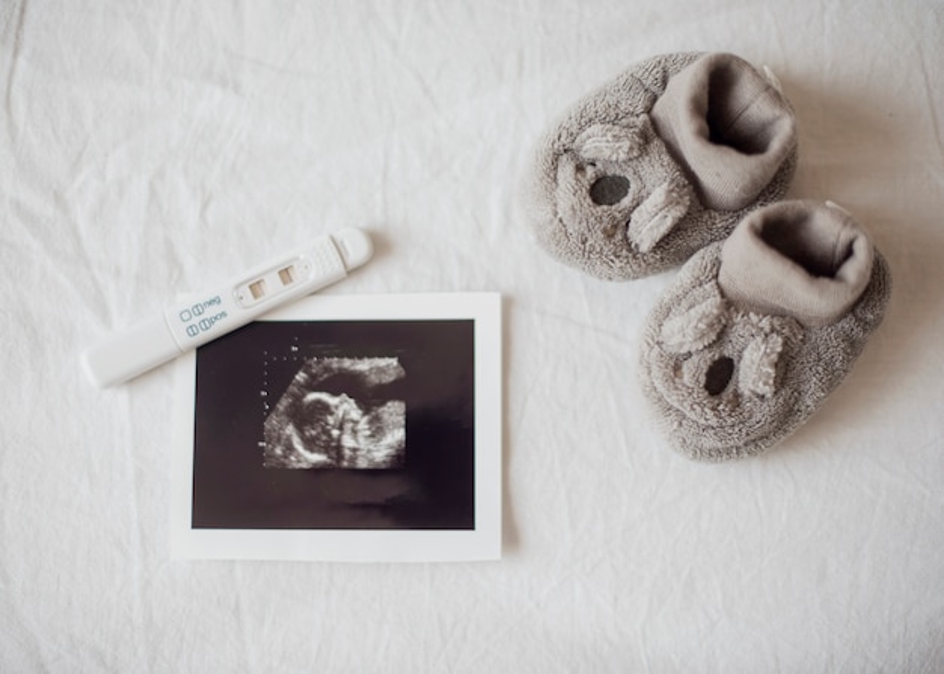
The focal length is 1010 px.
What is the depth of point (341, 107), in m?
0.376
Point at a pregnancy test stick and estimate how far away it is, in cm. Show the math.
Pixel: (226, 306)
Endpoints: (88, 373), (368, 240)
Apparent size = √((368 − 88)² + (373 − 240)²) = 310 px
True size ≈ 11.2 cm
Distance = focal length × true size / apparent size = 1010 × 11.2 / 310 = 36.5 cm
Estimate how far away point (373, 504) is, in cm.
36.5
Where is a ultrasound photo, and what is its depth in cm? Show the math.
Pixel: (344, 431)
Endpoints: (175, 474), (498, 395)
Apparent size = √((498 − 175)² + (474 − 395)²) = 333 px
True size ≈ 12.0 cm
Distance = focal length × true size / apparent size = 1010 × 12.0 / 333 = 36.4 cm
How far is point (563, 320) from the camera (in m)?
0.367
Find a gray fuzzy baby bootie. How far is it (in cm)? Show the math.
Pixel: (659, 165)
Endpoints: (536, 231), (783, 98)
Apparent size = √((783 − 536)² + (231 − 98)²) = 281 px
True size ≈ 9.7 cm
Distance = focal length × true size / apparent size = 1010 × 9.7 / 281 = 34.9 cm
